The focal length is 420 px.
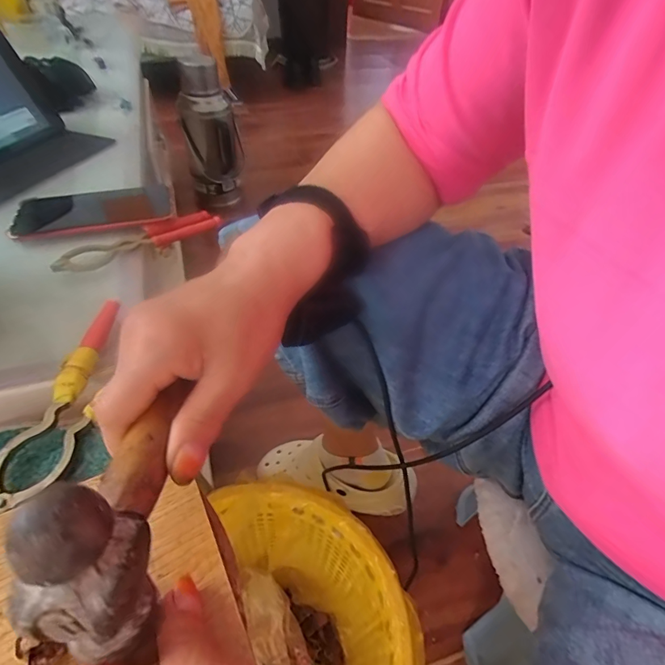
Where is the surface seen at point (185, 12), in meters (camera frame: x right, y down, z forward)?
(-0.751, -1.640, 2.169)

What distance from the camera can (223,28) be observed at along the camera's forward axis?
2.056 meters

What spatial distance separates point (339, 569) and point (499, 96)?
0.480m

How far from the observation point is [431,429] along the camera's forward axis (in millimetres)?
381

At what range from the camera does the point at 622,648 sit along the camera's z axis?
258 mm

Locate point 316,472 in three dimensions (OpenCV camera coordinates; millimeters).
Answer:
(-25, 221, 666)

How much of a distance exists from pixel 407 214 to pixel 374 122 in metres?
0.080

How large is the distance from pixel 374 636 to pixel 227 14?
2536mm

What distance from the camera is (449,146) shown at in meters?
0.298

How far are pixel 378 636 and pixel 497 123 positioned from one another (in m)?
0.452

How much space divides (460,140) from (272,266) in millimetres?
164

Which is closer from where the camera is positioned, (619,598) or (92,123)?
(619,598)

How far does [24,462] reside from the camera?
0.273 metres

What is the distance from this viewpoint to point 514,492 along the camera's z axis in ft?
1.396

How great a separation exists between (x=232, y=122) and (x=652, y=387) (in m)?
1.349

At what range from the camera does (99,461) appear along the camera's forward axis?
274 millimetres

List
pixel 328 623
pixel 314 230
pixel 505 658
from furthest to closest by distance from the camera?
1. pixel 328 623
2. pixel 505 658
3. pixel 314 230

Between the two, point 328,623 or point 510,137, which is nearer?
point 510,137

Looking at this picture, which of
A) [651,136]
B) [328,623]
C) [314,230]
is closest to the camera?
[651,136]

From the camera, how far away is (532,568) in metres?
0.407

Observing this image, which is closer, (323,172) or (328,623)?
(323,172)

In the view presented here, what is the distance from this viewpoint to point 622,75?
0.189 metres

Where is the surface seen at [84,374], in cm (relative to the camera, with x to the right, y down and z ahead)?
(-17.7, 3.0, 30.2)
